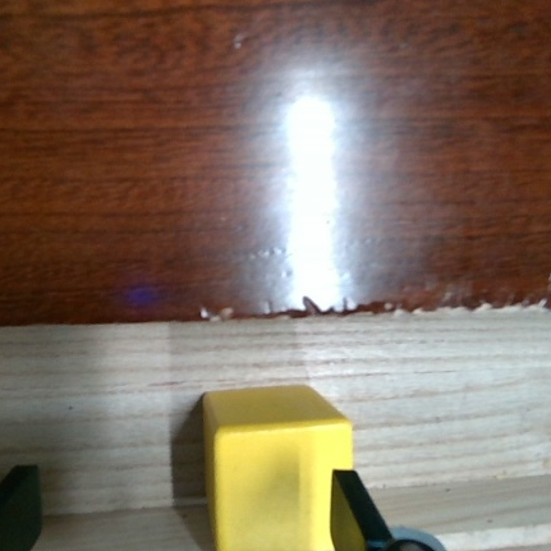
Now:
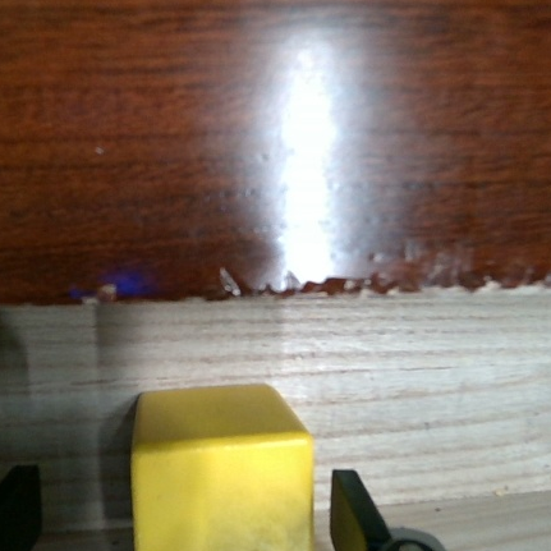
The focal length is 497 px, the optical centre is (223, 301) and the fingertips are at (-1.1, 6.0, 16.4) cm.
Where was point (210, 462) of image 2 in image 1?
[272, 442]
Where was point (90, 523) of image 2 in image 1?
[161, 501]
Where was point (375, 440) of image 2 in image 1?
[394, 431]
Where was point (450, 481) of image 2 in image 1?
[458, 466]
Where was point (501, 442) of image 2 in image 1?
[500, 434]
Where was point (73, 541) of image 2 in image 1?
[151, 514]
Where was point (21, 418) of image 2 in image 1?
[108, 413]
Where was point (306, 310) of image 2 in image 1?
[337, 324]
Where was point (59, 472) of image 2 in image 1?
[137, 458]
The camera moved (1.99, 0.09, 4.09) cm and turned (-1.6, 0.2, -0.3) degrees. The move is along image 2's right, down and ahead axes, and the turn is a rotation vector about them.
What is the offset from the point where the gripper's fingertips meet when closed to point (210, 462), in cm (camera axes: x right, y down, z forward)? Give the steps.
In image 1: (272, 442)
Lens distortion: small
With the camera's turn undone = (272, 442) rotated by (1.6, -0.2, 0.3) degrees = (269, 427)
Shift in x = 269 − 210 = 59 px
Pixels from centre = 269 − 223 = 46 px
Depth = (focal length × move right − pixels from centre × move ahead) ÷ shift = (497 × 1.99 − 46 × 4.09) ÷ 59 = (989.03 − 188.14) ÷ 59 = 800.89 ÷ 59 = 13.6 cm
Right of the camera = (x − centre x) × depth ÷ focal length = (210 − 223) × 13.6 ÷ 497 = -0.4 cm
Down from the camera = (y − centre y) × depth ÷ focal length = (462 − 301) × 13.6 ÷ 497 = 4.4 cm
From the fingertips = (right, down, depth) − fingertips = (-0.4, 4.4, 13.6) − (-1.1, 6.0, 16.4) = (0.7, -1.6, -2.8) cm
Would the fingertips close on that exact spot? no
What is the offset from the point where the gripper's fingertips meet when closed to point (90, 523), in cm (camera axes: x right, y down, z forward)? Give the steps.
In image 1: (161, 501)
Lens distortion: small
With the camera's turn undone = (161, 501) rotated by (1.6, -0.2, 0.3) degrees = (159, 485)
Shift in x = 159 − 90 = 69 px
Pixels from centre = 159 − 223 = -64 px
Depth = (focal length × move right − pixels from centre × move ahead) ÷ shift = (497 × 1.99 − (-64) × 4.09) ÷ 69 = (989.03 − (-261.76)) ÷ 69 = 1250.79 ÷ 69 = 18.1 cm
Right of the camera = (x − centre x) × depth ÷ focal length = (90 − 223) × 18.1 ÷ 497 = -4.8 cm
Down from the camera = (y − centre y) × depth ÷ focal length = (523 − 301) × 18.1 ÷ 497 = 8.1 cm
From the fingertips = (right, down, depth) − fingertips = (-4.8, 8.1, 18.1) − (-1.1, 6.0, 16.4) = (-3.7, 2.1, 1.7) cm
Would the fingertips close on that exact spot? no
